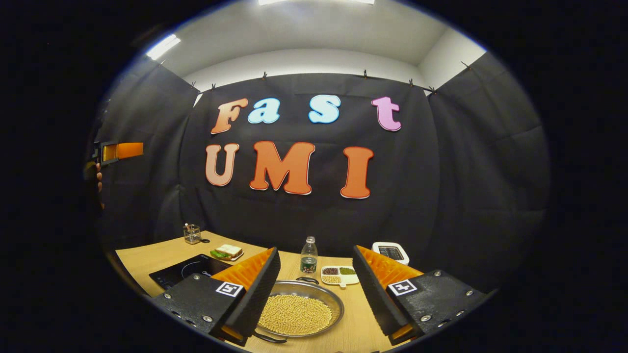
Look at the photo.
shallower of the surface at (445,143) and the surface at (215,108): the surface at (445,143)
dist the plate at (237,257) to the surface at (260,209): 28.9 cm
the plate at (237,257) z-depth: 55.4 cm
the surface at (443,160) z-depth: 54.5 cm
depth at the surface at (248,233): 72.2 cm
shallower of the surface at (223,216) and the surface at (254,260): the surface at (254,260)
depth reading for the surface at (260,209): 70.1 cm
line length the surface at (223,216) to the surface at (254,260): 79.0 cm
